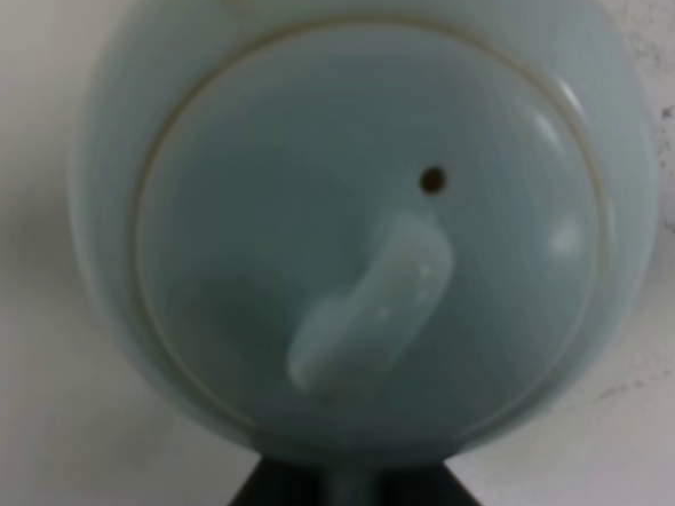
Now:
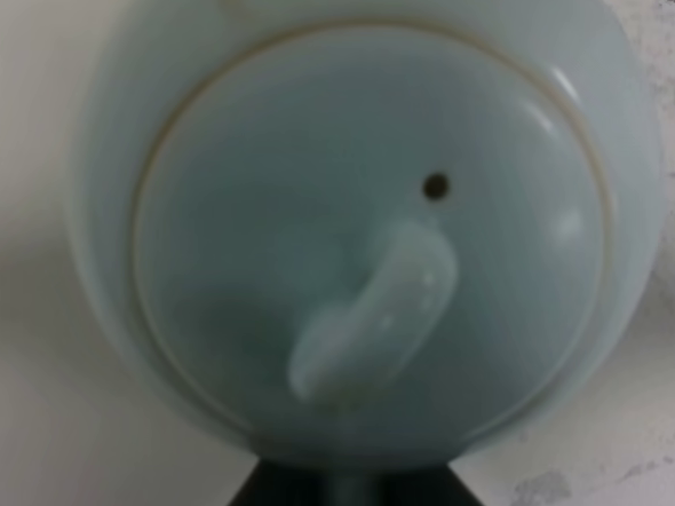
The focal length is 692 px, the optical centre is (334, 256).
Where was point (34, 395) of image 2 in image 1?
[82, 310]
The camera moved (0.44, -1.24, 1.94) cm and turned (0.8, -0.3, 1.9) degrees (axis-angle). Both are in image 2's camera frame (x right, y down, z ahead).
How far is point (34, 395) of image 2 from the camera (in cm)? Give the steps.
In image 1: (82, 310)
Lens distortion: small
Without the rotation = (82, 310) rotated by (-0.8, 0.3, -1.9) degrees = (88, 328)
Parallax in y = 328 - 395 = -67 px
Pixels from centre = 328 - 256 = 72 px
Depth = (focal length × move down - pixels from centre × move ahead) / parallax = (692 × (-1.24) - 72 × 1.94) / (-67) = (-858.08 - 139.68) / (-67) = -997.76 / (-67) = 14.9 cm
